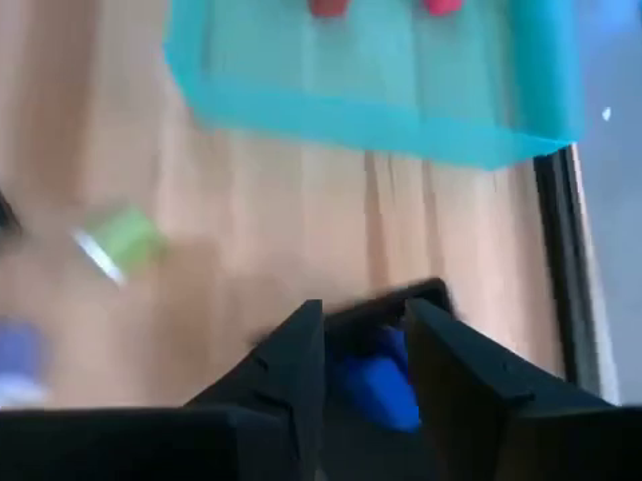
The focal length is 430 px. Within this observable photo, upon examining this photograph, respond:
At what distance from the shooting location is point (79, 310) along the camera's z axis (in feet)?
0.813

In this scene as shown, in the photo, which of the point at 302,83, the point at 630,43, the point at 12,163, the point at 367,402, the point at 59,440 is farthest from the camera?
the point at 630,43

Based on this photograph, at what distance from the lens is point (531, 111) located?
32.8cm

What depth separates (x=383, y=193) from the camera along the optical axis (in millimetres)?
302

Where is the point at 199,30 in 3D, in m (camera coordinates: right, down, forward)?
(-0.081, -0.141, 0.290)

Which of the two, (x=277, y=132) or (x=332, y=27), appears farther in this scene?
(x=332, y=27)

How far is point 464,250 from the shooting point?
30.6cm

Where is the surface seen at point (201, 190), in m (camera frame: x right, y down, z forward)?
(-0.076, -0.032, 0.276)

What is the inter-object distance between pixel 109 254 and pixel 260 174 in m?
0.105

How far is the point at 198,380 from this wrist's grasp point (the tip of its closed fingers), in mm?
178

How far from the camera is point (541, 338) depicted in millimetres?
304

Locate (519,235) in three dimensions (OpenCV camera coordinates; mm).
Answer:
(148, -4, 317)

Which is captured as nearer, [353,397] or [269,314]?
[353,397]

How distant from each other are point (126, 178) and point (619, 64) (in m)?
1.155

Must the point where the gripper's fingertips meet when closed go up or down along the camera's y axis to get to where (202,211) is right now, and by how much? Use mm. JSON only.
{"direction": "up", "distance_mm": 37}

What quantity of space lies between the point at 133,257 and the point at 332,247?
121 millimetres

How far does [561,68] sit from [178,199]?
0.278 metres

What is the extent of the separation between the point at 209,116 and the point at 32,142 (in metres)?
0.105

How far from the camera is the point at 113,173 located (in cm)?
26.7

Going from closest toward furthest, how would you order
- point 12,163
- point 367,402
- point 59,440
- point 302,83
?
1. point 59,440
2. point 367,402
3. point 12,163
4. point 302,83

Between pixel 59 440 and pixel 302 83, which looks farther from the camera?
pixel 302 83

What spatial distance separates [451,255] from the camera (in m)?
0.303

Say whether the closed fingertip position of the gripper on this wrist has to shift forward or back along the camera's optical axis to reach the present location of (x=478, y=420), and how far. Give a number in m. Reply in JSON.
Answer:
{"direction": "back", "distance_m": 0.044}

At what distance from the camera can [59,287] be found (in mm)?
248

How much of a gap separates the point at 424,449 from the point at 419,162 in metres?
0.193

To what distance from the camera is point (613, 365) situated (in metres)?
0.304

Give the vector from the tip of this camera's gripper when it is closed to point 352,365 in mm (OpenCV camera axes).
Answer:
(4, 48, 121)
